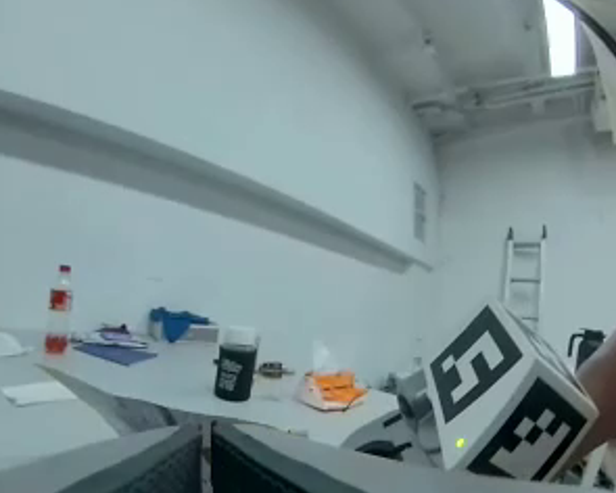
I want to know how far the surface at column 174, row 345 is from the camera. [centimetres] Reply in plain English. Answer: Relative to the camera, the surface at column 174, row 345 sits at a depth of 102.6cm.
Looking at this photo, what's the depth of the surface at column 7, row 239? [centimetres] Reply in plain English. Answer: The camera is separated from the surface at column 7, row 239 by 70.6cm.
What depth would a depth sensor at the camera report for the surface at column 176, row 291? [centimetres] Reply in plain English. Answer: Seen from the camera, the surface at column 176, row 291 lies at a depth of 125.0cm.
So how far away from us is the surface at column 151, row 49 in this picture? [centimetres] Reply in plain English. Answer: The depth of the surface at column 151, row 49 is 102.6cm.
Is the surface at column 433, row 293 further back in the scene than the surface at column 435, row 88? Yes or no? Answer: Yes.
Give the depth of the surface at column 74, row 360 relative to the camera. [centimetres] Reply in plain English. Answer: The surface at column 74, row 360 appears at a camera distance of 60.8cm.
